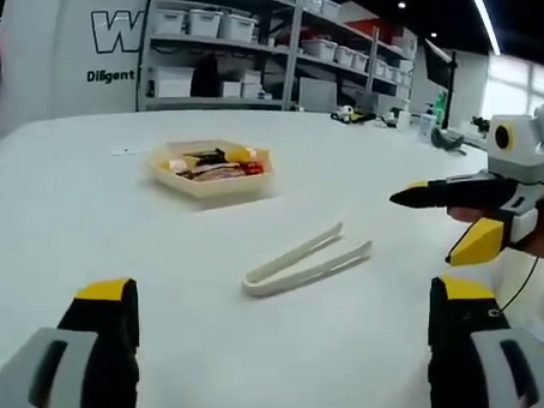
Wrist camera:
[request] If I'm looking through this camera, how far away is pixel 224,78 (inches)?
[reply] Relative to the camera, pixel 224,78 sits at a depth of 98.2 inches.
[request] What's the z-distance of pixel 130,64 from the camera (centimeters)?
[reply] From the viewpoint of this photo, pixel 130,64 is 197.3 centimeters away.
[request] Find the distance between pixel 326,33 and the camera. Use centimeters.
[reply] The z-distance from the camera to pixel 326,33 is 281.3 centimeters.
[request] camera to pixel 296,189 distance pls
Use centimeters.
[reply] The z-distance from the camera to pixel 296,189 is 40.1 centimeters.
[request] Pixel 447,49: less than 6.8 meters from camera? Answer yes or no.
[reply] yes
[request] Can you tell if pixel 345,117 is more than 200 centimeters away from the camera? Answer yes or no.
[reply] no
